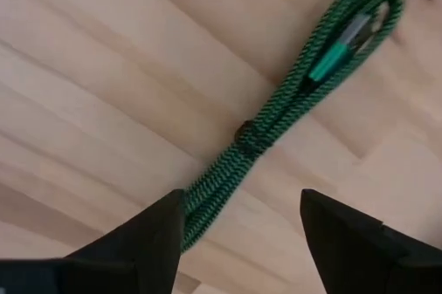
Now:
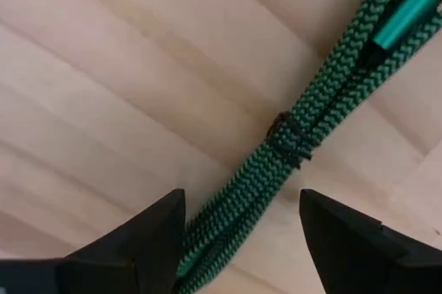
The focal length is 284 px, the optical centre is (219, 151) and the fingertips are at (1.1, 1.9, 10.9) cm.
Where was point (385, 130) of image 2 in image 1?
[325, 136]
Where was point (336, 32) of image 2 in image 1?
[282, 69]
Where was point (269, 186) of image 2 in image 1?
[234, 173]
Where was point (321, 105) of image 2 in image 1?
[273, 117]
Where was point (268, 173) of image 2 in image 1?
[234, 163]
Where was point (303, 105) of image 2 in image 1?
[262, 116]
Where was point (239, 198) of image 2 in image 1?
[210, 183]
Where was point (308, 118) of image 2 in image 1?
[264, 125]
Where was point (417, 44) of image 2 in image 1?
[340, 77]
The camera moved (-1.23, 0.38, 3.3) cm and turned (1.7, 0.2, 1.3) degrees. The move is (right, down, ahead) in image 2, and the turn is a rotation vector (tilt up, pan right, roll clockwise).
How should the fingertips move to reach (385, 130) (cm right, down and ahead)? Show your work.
Match in image 1: (325, 136)
Lens distortion: small
Corrected for the turn = (325, 136) rotated by (-1.7, -0.2, -1.3) degrees = (323, 142)
Shift in x = 323 - 385 = -62 px
Pixels from centre = 323 - 219 = 104 px
Depth = (focal length · move right - pixels from centre · move ahead) / shift = (284 · (-1.23) - 104 · 3.3) / (-62) = (-349.32 - 343.2) / (-62) = -692.52 / (-62) = 11.2 cm
Right of the camera = (x - centre x) · depth / focal length = (385 - 219) · 11.2 / 284 = 6.5 cm
Down from the camera = (y - centre y) · depth / focal length = (130 - 151) · 11.2 / 284 = -0.8 cm
Offset = (right, down, depth) - fingertips = (6.5, -0.8, 11.2) - (1.1, 1.9, 10.9) = (5.4, -2.7, 0.3) cm
Is that point where the fingertips would close? no
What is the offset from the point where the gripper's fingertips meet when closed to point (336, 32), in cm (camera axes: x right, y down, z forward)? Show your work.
Match in image 1: (282, 69)
Lens distortion: small
Corrected for the turn = (282, 69) rotated by (-1.7, -0.2, -1.3) degrees = (279, 77)
Shift in x = 279 - 336 = -57 px
Pixels from centre = 279 - 219 = 60 px
Depth = (focal length · move right - pixels from centre · move ahead) / shift = (284 · (-1.23) - 60 · 3.3) / (-57) = (-349.32 - 198) / (-57) = -547.32 / (-57) = 9.6 cm
Right of the camera = (x - centre x) · depth / focal length = (336 - 219) · 9.6 / 284 = 4.0 cm
Down from the camera = (y - centre y) · depth / focal length = (32 - 151) · 9.6 / 284 = -4.0 cm
Offset = (right, down, depth) - fingertips = (4.0, -4.0, 9.6) - (1.1, 1.9, 10.9) = (2.9, -5.9, -1.3) cm
Is that point where the fingertips would close? no
